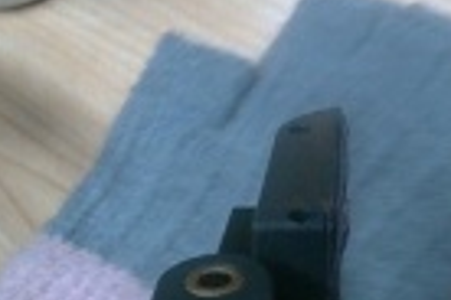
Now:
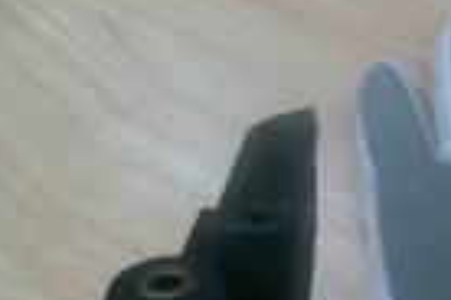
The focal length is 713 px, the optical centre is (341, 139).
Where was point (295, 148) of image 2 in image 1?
on the gripper
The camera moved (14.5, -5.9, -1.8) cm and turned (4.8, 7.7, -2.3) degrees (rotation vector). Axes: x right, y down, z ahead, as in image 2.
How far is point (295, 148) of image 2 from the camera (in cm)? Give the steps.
Match in image 1: it moves with the camera, so can't triangulate
Depth ≈ 9.3 cm
